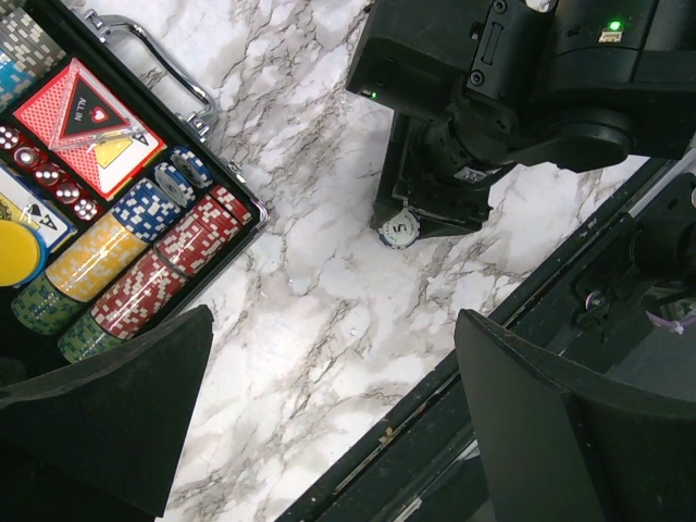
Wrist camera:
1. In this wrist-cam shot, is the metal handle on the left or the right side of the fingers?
Going by the photo, left.
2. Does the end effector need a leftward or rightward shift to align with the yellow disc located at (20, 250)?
Confirmed: left.
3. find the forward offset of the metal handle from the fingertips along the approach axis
Approximately 27.6 cm.
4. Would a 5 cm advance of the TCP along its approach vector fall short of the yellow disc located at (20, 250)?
yes
